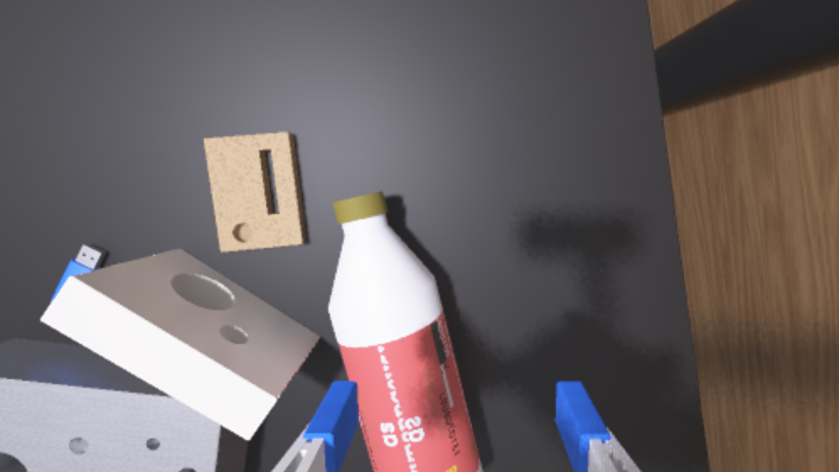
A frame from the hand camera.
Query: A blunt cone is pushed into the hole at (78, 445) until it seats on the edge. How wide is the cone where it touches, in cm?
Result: approx. 1.0 centimeters
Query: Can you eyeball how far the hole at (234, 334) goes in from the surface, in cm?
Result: approx. 0.8 centimeters
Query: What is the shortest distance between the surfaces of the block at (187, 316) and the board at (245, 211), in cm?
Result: approx. 1.6 centimeters
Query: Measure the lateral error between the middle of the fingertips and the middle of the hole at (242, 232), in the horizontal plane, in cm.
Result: approx. 13.5 centimeters
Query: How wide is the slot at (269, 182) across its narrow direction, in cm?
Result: approx. 0.8 centimeters
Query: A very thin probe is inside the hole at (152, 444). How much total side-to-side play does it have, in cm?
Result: approx. 0.8 centimeters
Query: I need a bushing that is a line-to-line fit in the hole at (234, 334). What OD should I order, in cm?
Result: approx. 1.6 centimeters
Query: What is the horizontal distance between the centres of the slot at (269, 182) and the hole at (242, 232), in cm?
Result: approx. 3.7 centimeters
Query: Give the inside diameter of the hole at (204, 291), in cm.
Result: approx. 3.6 centimeters
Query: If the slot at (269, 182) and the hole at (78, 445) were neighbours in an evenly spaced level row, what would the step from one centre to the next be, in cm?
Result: approx. 17.9 centimeters
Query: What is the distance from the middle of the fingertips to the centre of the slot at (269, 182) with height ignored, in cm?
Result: approx. 13.3 centimeters
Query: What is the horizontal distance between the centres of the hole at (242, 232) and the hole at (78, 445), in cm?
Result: approx. 14.2 centimeters
